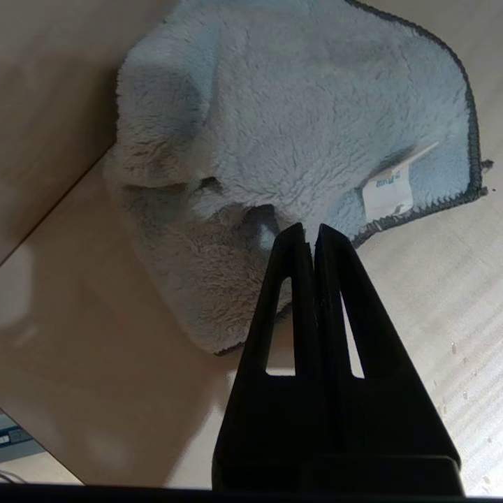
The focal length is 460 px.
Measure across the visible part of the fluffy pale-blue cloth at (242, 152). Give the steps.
True size: about 13.6 cm
Endpoints: (125, 225), (434, 35)
Apparent size = sqrt((434 - 125)^2 + (225 - 35)^2) = 363 px
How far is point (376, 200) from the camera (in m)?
0.177
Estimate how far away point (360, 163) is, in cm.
15.0
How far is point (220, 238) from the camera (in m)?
0.174
